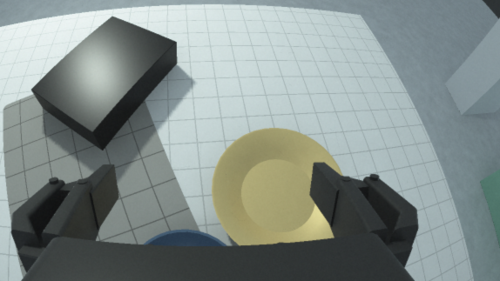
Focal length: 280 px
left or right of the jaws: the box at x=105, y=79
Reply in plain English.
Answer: I'd say left.
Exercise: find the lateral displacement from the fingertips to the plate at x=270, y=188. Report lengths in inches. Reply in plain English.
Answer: 2.8 inches to the right, approximately.
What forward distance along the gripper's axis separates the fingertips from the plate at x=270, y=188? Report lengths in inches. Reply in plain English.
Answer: I'd say 7.5 inches.
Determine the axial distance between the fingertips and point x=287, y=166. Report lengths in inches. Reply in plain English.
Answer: About 8.4 inches, forward only.
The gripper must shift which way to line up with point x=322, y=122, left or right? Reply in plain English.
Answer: For point x=322, y=122, it's right.
